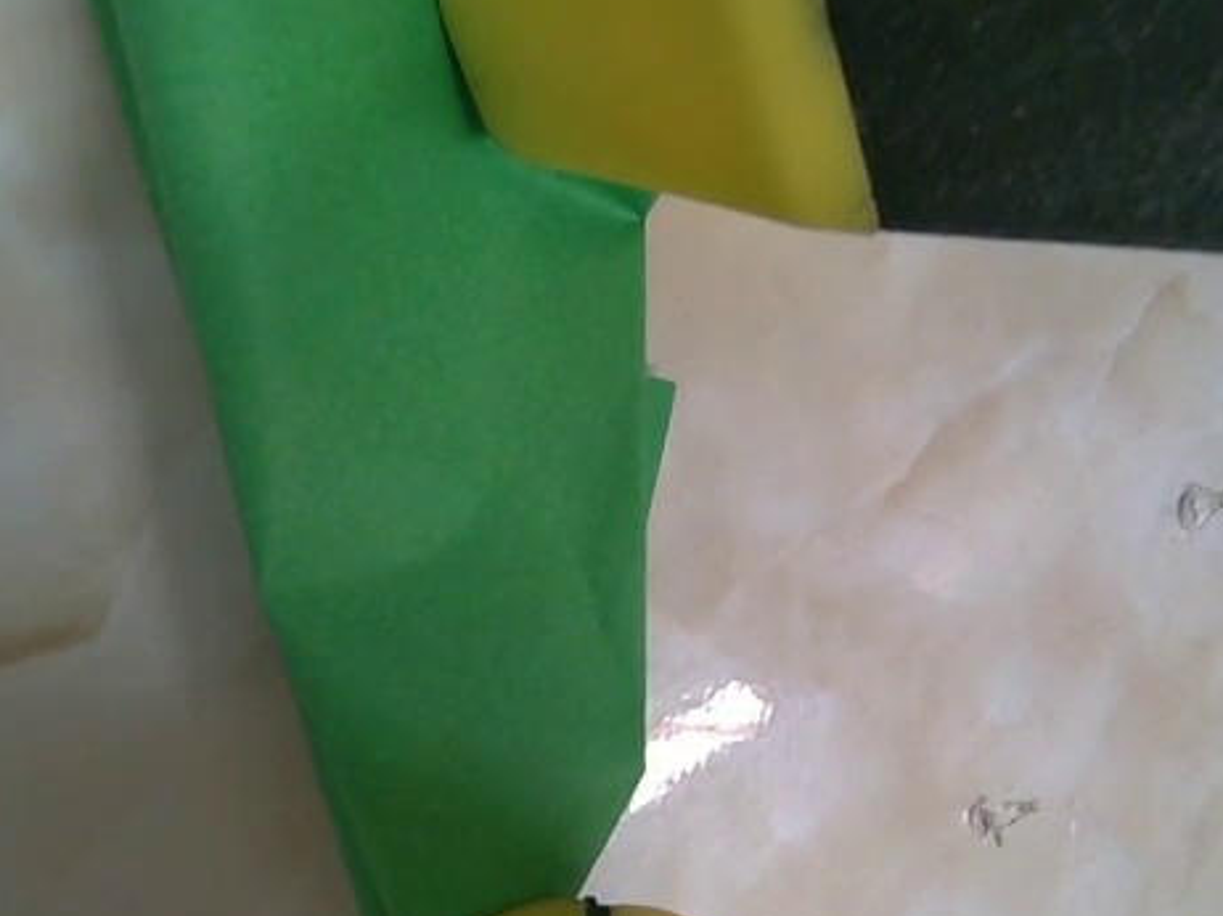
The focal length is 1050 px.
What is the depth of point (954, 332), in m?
0.117
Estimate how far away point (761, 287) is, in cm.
10.5
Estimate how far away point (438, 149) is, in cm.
8.2
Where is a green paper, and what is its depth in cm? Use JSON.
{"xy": [416, 305], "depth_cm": 8.3}
